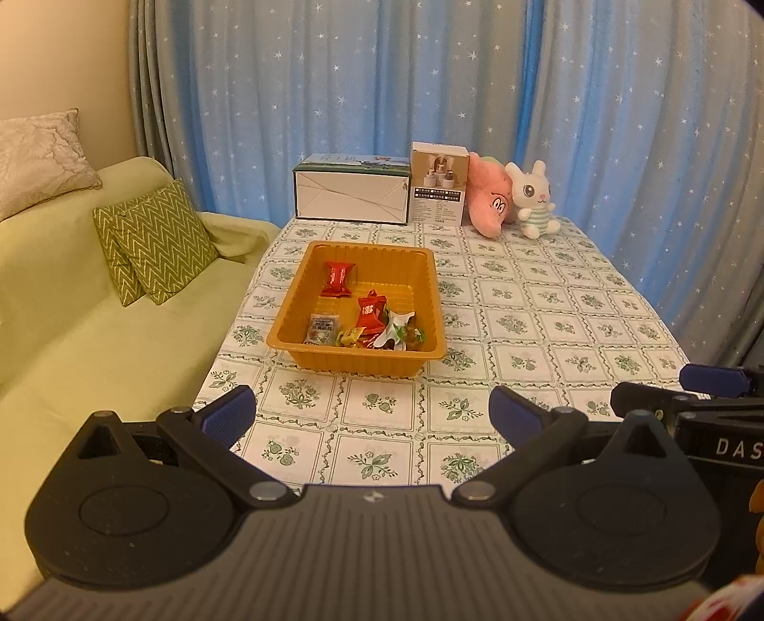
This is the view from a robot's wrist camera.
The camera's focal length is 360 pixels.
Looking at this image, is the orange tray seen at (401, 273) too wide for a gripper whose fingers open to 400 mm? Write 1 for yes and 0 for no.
0
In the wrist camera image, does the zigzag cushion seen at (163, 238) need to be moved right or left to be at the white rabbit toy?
right
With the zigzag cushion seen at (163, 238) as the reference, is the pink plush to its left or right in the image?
right
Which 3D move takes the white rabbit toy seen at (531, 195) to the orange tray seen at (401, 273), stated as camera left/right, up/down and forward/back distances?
left: 326 mm, down: 203 mm and back: 140 mm
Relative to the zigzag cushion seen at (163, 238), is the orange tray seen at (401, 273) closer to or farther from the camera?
closer
